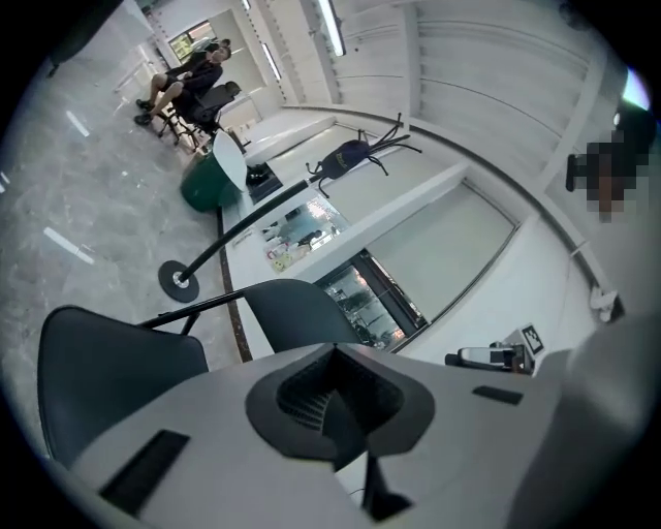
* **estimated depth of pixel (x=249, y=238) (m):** 1.317
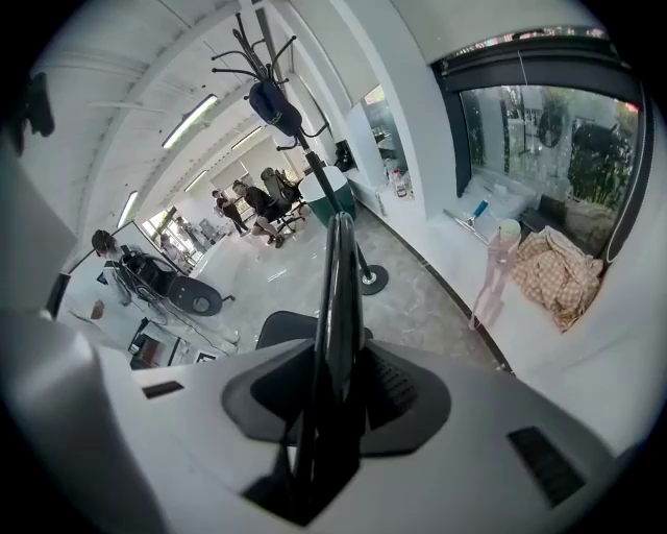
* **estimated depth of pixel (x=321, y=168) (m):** 0.708
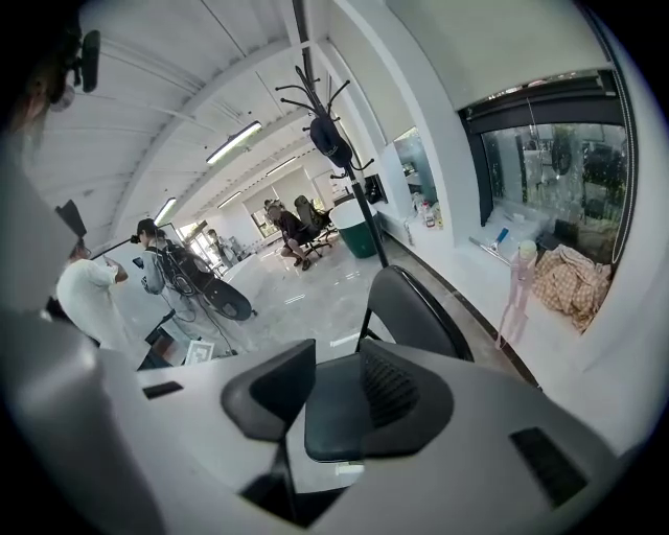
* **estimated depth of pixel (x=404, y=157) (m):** 1.500
